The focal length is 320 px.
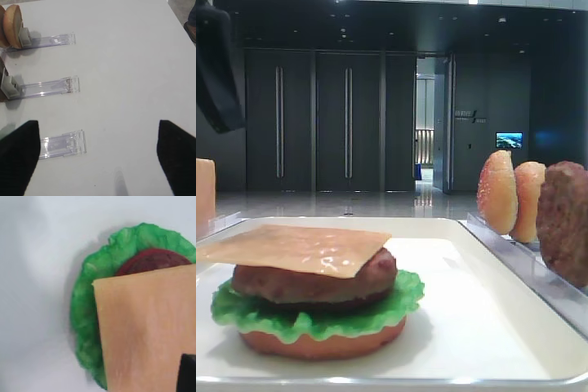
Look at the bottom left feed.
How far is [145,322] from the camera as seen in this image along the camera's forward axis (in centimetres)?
17.9

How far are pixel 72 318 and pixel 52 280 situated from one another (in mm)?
29

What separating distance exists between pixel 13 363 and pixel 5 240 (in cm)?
7.8

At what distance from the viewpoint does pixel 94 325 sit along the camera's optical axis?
194 mm

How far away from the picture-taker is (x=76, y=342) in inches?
8.56

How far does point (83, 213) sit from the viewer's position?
0.207m

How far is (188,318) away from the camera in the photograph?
0.192 metres

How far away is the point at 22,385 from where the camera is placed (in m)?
0.205

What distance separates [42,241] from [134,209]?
0.231ft

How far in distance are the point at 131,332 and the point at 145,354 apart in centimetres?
1.7

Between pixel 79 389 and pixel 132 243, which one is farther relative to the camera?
pixel 79 389

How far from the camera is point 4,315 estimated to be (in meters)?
0.193

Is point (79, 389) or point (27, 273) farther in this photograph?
point (79, 389)

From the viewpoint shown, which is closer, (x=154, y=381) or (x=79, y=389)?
(x=154, y=381)

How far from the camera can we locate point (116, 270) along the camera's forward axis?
0.641 feet

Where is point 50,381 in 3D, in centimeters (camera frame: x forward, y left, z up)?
(21.3, 3.2, -5.9)

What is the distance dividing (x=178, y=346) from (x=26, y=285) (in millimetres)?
100

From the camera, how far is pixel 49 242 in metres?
0.200

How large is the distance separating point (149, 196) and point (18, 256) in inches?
4.06

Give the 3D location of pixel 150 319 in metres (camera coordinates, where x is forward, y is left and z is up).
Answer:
(0.180, -0.029, -0.015)

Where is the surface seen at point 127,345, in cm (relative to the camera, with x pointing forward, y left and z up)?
(17.7, -1.6, -2.9)
